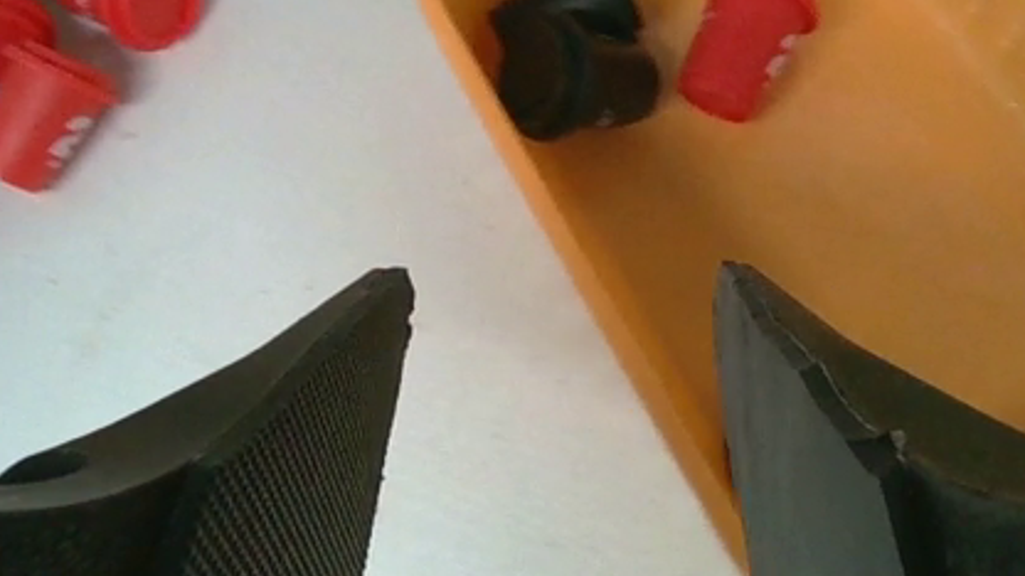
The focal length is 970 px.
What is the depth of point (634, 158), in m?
0.297
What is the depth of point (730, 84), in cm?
27.9
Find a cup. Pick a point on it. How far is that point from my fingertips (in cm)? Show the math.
Where the fingertips would meet: pixel (524, 295), depth ≈ 14.9 cm
Cup: pixel (48, 104), depth ≈ 29.5 cm
Forward = object depth - fingertip depth = 29.5 - 14.9 = 14.6 cm
Right of the fingertips ≈ -15.2 cm
Down from the fingertips ≈ -4.1 cm
Total distance = √(forward² + right² + down²) = √(14.6² + (-15.2)² + (-4.1)²) = 21.5 cm
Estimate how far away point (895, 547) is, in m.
0.068
